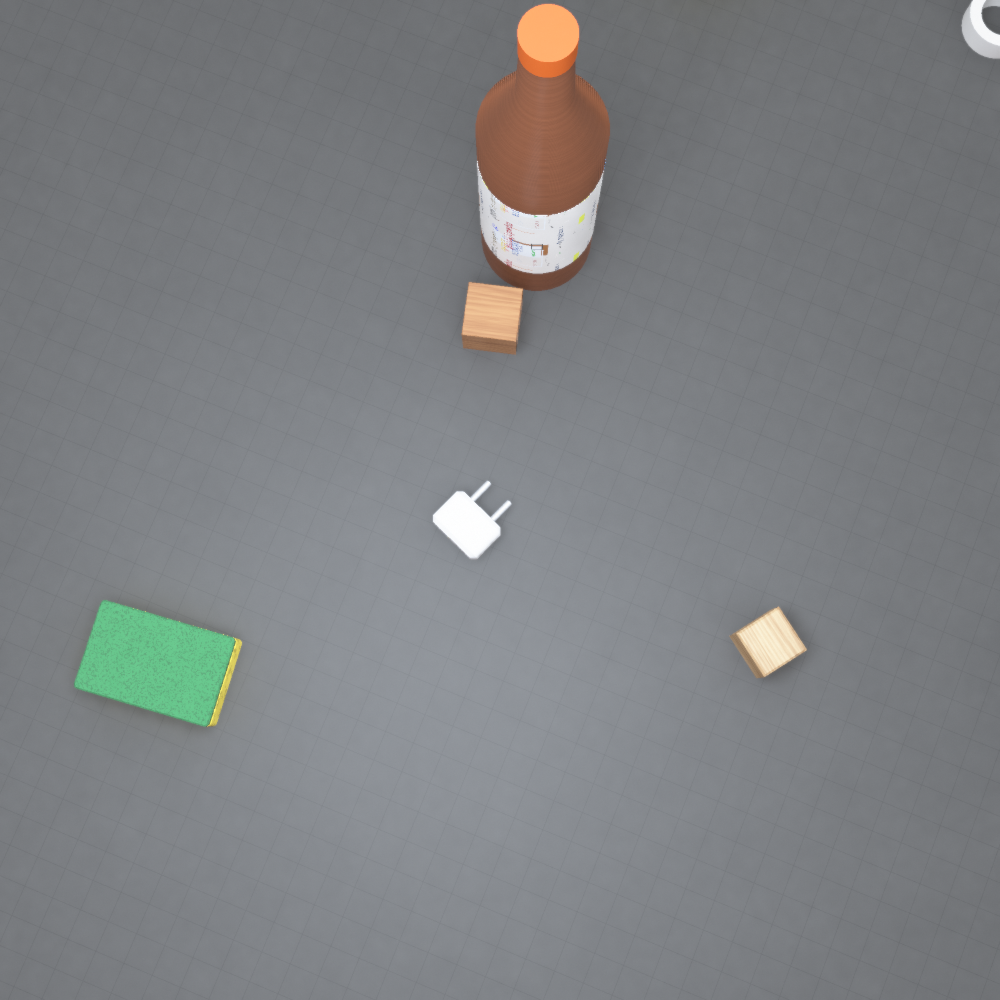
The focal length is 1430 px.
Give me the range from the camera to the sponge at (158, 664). 0.921 m
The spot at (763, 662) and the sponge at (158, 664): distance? 0.388 m
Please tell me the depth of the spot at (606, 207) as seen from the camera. 0.995 m
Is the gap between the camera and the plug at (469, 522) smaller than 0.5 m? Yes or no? no
